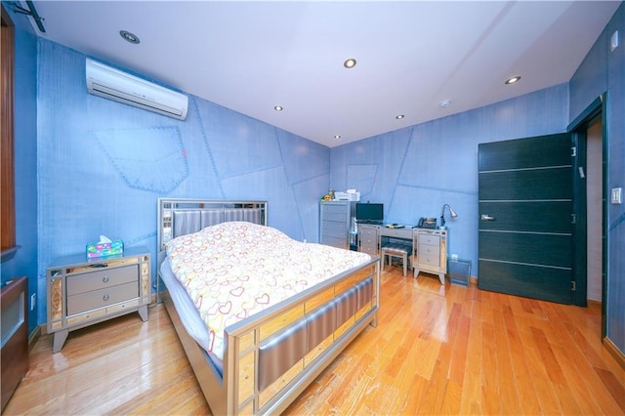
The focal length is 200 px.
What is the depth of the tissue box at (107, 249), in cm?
206.2
